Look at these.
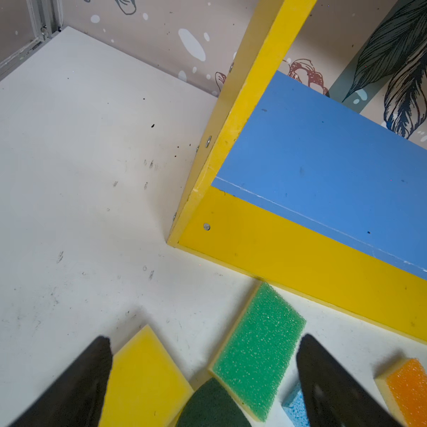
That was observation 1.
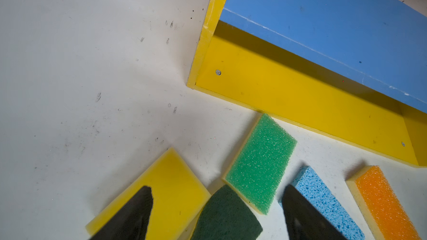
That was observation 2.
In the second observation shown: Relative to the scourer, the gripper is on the left.
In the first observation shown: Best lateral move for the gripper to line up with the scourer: left.
